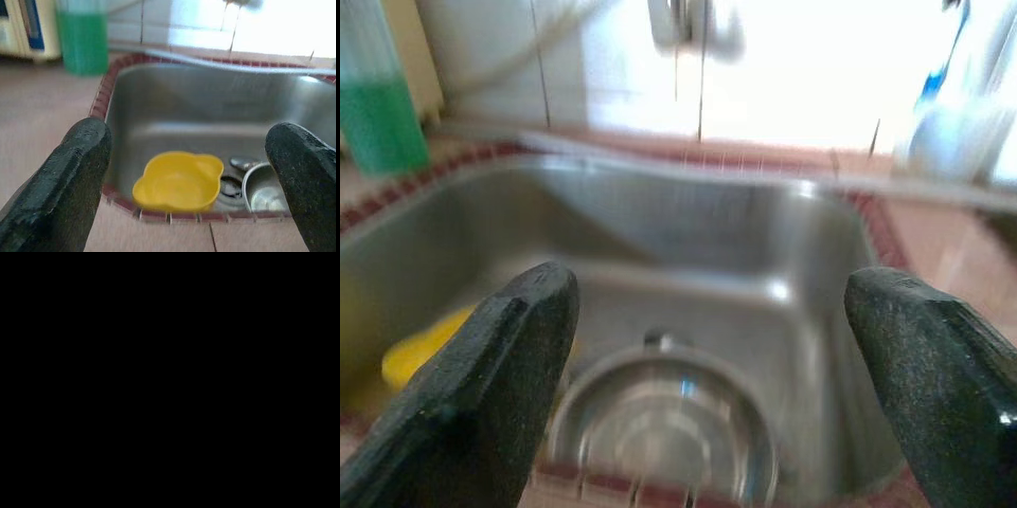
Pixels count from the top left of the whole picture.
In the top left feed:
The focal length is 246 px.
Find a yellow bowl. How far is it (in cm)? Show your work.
Location: (176, 182)
Endpoints: (140, 177), (220, 187)
Apparent size = sqrt((220 - 140)**2 + (187 - 177)**2) = 81 px
Real size ~ 11.0 cm
Distance = focal length * real size / apparent size = 246 * 11.0 / 81 = 33.4 cm
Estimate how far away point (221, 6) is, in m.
0.478
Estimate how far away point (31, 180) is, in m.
0.063
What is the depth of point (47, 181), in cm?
6.1
